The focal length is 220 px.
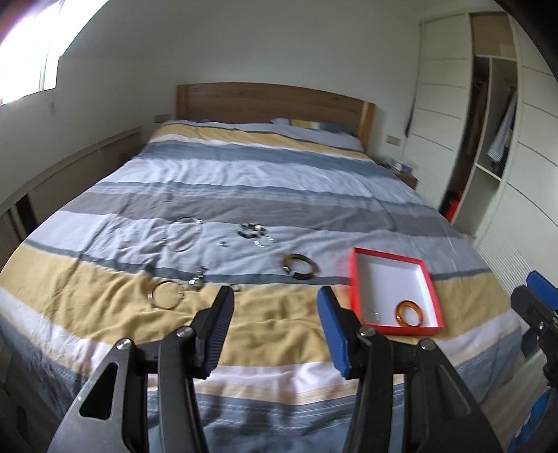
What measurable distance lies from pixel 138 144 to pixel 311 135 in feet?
5.672

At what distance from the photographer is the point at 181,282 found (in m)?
0.385

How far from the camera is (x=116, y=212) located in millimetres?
534

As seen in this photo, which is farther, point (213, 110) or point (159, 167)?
point (213, 110)

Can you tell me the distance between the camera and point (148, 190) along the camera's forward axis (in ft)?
2.213

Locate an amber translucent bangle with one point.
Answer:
(409, 313)

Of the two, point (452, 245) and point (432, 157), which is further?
point (432, 157)

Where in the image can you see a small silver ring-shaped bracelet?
(372, 315)

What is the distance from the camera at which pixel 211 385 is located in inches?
8.77

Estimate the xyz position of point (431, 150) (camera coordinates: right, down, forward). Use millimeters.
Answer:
(1427, -777, 1466)

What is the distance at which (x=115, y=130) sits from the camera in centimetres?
130.9

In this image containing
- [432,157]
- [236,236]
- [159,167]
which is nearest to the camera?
[236,236]

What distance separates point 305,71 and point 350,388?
6.925ft

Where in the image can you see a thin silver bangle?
[165,294]

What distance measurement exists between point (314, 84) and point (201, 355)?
6.876ft

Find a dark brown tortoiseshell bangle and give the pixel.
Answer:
(301,267)

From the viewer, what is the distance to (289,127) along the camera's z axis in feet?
5.118

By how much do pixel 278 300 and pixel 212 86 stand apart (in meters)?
1.925

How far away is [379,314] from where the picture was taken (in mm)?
377

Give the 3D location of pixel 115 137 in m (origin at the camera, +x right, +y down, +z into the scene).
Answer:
(-1.403, -0.850, 1.342)

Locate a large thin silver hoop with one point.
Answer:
(183, 235)

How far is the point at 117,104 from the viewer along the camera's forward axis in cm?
120.3
